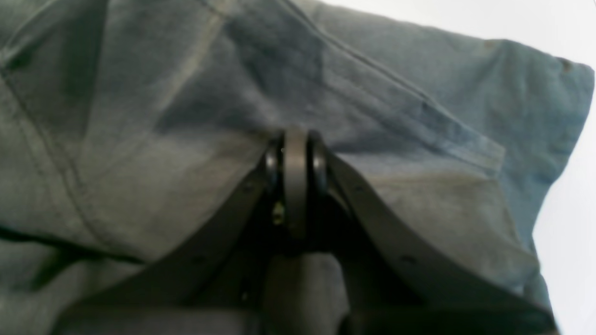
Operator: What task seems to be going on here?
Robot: The robot seems to be handling a piece of fabric, perhaps to pick it up or fold it.
Operator: Which is further off, the point at [366, 75] or the point at [385, 223]?
Robot: the point at [366, 75]
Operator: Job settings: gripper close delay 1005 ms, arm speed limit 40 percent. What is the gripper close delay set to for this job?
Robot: The gripper close delay is set to 1005 ms.
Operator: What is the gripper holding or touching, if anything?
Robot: The dark gripper fingers appear to be touching or gripping the grey cloth.
Operator: Seen from the camera, which is farther off, the point at [218, 247] or the grey cloth at pixel [136, 114]?
Robot: the grey cloth at pixel [136, 114]
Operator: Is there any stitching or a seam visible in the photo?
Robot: Yes, seams can be seen running along the fabric.
